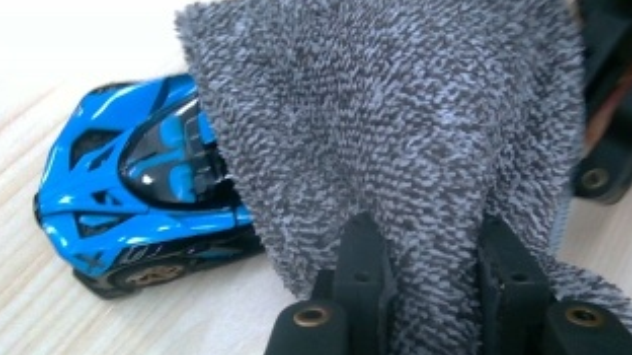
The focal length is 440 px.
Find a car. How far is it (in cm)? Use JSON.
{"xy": [142, 216], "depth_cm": 13.5}
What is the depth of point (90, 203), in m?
0.136
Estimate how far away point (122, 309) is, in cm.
14.7
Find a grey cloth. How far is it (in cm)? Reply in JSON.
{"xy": [391, 84], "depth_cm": 9.2}
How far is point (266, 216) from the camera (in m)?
0.103
